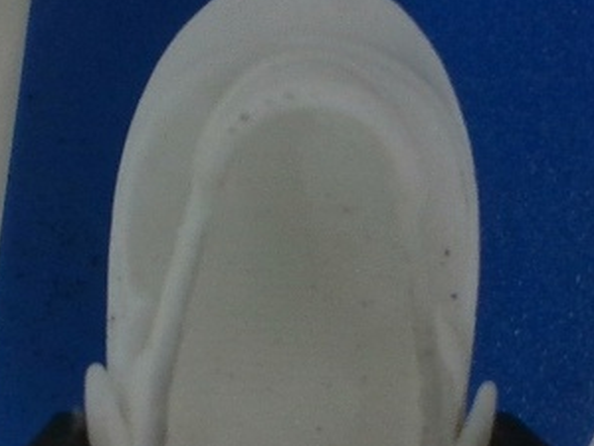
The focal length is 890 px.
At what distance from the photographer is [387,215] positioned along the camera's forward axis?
12.3 cm

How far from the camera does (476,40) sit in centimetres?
12.7

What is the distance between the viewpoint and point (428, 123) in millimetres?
129

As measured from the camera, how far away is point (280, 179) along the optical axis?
0.123 m

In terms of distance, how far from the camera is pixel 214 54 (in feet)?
0.423

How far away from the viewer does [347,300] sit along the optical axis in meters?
0.120

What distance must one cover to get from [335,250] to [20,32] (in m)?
0.059

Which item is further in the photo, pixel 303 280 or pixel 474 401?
pixel 474 401

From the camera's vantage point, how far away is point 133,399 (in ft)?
0.393

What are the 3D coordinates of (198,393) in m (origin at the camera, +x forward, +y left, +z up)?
(0.117, 0.013, -0.022)

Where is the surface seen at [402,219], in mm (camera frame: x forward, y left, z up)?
(123, -14, 1)

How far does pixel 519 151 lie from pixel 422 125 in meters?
0.014

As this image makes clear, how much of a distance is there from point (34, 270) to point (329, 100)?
0.186 ft

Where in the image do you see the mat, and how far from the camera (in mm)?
(543,141), 131 mm

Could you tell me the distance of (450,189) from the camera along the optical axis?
13.3 centimetres

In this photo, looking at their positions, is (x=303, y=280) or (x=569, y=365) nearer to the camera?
(x=303, y=280)

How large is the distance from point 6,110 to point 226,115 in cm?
3.8

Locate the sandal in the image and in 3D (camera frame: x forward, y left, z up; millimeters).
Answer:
[284,282], at (120, 2, -8)
